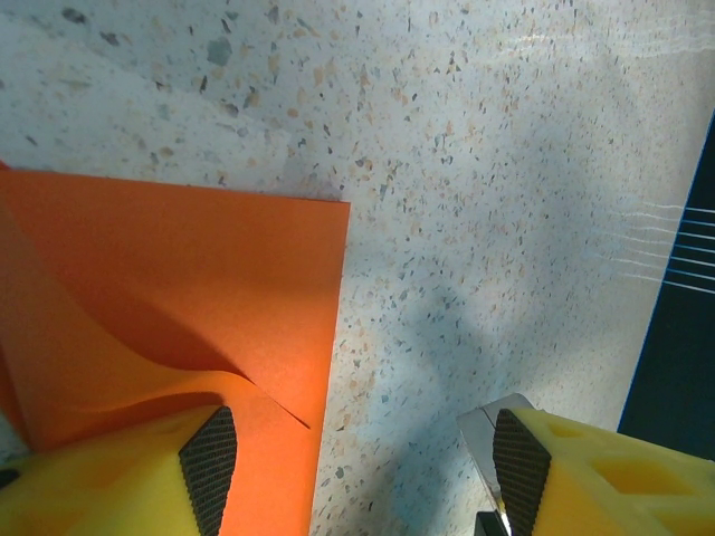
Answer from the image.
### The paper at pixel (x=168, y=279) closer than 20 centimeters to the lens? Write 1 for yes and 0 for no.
1

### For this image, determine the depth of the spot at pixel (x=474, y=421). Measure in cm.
Depth: 13.7 centimeters.

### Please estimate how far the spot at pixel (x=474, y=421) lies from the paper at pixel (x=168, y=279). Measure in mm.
Looks like 103 millimeters.

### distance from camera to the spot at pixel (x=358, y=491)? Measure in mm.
Estimated at 145 millimeters.

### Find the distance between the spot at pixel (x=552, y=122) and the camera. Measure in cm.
Its depth is about 19.0 centimeters.

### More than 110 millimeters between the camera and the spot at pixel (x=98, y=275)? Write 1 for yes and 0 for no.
0

